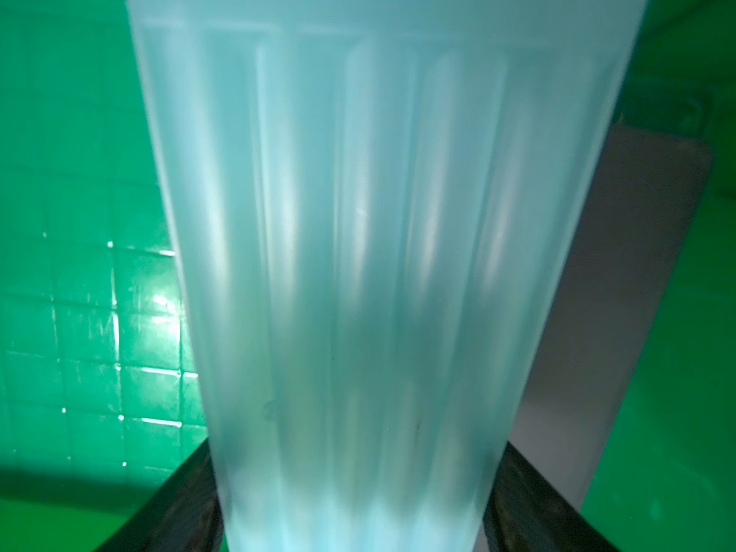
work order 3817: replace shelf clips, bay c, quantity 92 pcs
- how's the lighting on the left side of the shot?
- there's a bright shiny glare bouncing off the green surface there.
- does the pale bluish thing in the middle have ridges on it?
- yes, it does
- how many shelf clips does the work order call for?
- 92 pcs
- How far away does the point at <617, 310> sit from the point where this was shot? In mm, please. Tell me briefly.
- About 136 millimeters.
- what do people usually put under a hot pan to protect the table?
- a trivet
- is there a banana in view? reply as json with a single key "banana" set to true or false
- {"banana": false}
